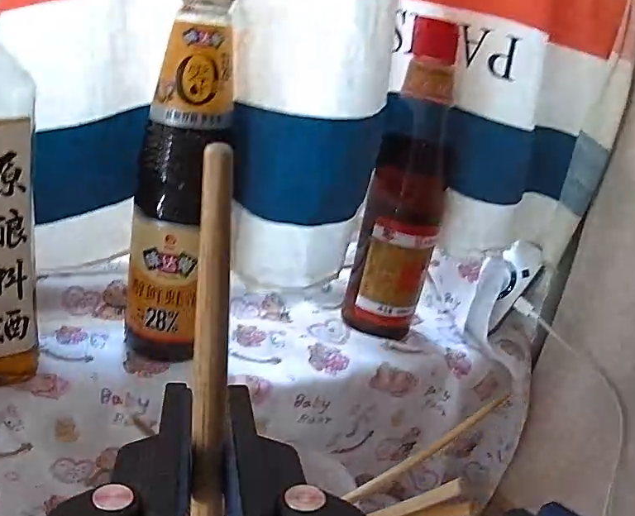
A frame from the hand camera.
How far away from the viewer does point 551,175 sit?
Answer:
44.0 centimeters
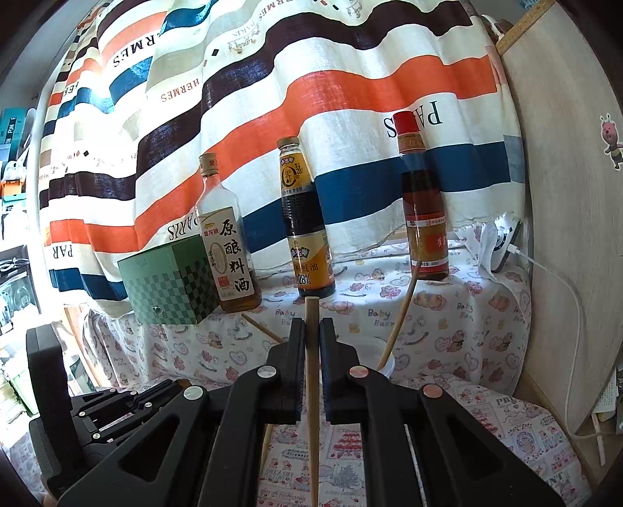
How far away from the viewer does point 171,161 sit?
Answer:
37.5 centimeters
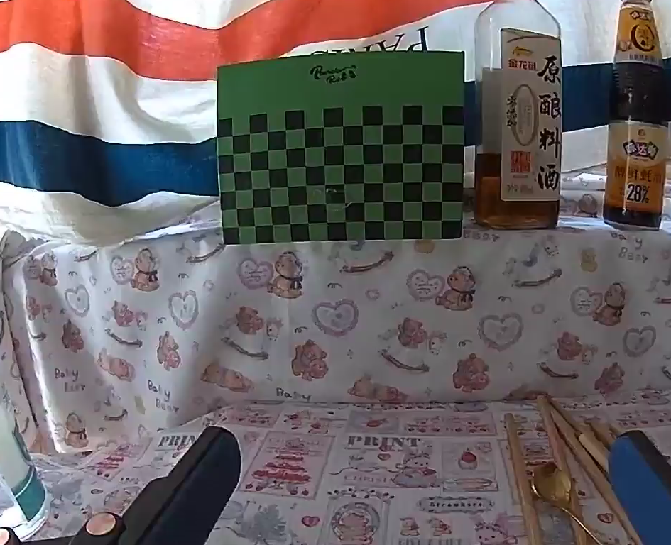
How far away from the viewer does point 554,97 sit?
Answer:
29.6 centimeters
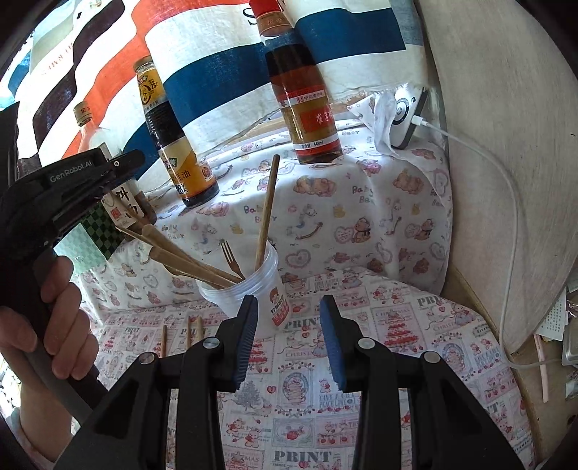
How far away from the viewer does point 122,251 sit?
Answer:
29.9 centimeters
